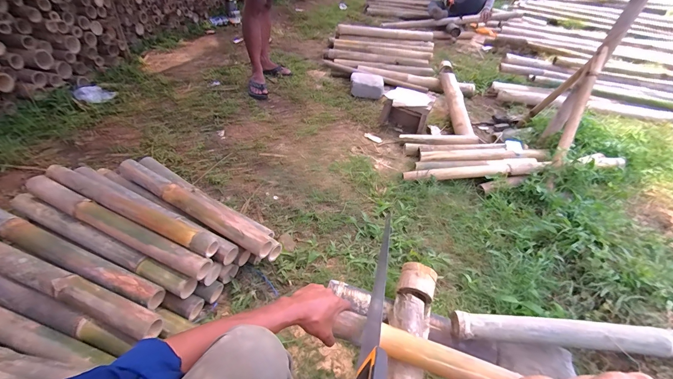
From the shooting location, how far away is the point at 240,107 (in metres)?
1.727

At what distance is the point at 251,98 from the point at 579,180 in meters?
1.678

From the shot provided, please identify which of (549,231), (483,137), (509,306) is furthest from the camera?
(483,137)

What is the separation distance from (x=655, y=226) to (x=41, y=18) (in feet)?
9.108

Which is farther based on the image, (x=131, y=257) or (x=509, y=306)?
(x=509, y=306)

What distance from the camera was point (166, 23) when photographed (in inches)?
88.06

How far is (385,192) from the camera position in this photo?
1.270m

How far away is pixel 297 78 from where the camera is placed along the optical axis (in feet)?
7.053

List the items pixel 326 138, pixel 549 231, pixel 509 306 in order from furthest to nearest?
pixel 326 138 → pixel 549 231 → pixel 509 306

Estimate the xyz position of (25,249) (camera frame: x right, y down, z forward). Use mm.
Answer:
(-826, 160, 813)

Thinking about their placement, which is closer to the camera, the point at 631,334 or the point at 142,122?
the point at 631,334

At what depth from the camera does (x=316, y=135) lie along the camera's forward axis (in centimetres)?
159.0

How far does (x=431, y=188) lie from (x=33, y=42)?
206.0 centimetres

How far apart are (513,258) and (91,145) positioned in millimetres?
1724

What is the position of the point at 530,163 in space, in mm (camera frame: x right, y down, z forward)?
(850, -114, 1339)

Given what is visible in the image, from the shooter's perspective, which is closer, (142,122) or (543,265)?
(543,265)

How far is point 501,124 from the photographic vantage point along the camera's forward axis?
6.054ft

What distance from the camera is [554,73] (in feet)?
7.257

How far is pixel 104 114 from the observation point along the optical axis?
1.448 m

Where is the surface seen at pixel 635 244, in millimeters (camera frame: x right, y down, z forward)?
(1006, 184, 1028)

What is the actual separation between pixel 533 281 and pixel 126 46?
2.555 m

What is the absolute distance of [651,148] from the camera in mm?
1508

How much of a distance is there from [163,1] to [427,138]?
82.15 inches
